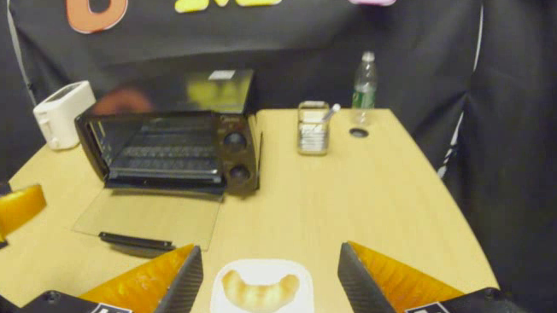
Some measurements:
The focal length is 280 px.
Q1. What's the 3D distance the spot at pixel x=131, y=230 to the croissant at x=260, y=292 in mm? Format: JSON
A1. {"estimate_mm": 261}

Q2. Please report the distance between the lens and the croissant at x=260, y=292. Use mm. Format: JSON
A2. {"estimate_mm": 322}

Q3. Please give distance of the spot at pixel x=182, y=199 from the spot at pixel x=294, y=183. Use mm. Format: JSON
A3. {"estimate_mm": 220}

